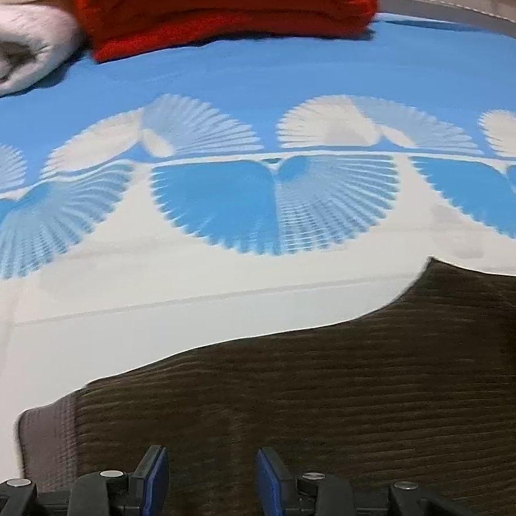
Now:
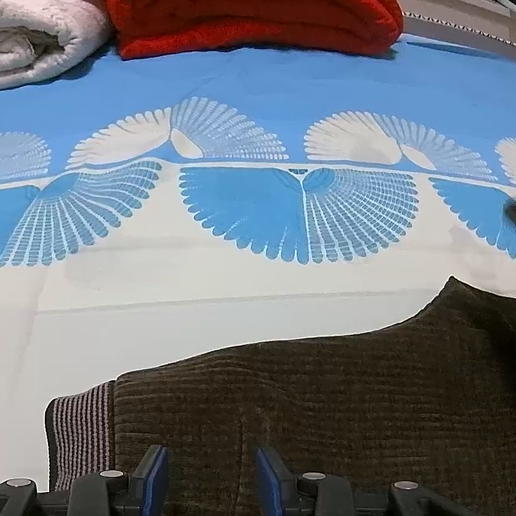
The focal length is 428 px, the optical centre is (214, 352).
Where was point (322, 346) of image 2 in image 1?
[291, 340]
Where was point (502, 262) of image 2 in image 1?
[487, 238]
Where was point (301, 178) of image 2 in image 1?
[275, 168]
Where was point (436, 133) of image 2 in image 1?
[416, 110]
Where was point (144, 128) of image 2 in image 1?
[116, 130]
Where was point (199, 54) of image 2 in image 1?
[172, 50]
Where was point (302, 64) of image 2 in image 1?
[276, 52]
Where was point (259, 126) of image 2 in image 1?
[232, 118]
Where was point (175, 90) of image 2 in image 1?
[147, 89]
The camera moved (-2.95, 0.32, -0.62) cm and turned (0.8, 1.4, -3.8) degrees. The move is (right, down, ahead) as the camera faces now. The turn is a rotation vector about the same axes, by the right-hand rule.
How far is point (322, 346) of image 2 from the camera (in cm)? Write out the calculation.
Same point in image 1: (291, 340)
Lens distortion: small
Without the rotation = (291, 340) rotated by (-0.8, -1.4, 3.8) degrees = (281, 351)
Shift in x = 281 − 322 = -41 px
Pixels from centre = 281 − 214 = 67 px
Depth = (focal length × move right − pixels from centre × move ahead) ÷ shift = (428 × (-2.95) − 67 × (-0.62)) ÷ (-41) = (-1262.6 − (-41.54)) ÷ (-41) = -1221.06 ÷ (-41) = 29.8 cm
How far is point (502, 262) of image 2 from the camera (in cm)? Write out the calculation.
Same point in image 1: (487, 238)
Lens distortion: too large to triangulate
Estimated depth ≈ 37.8 cm
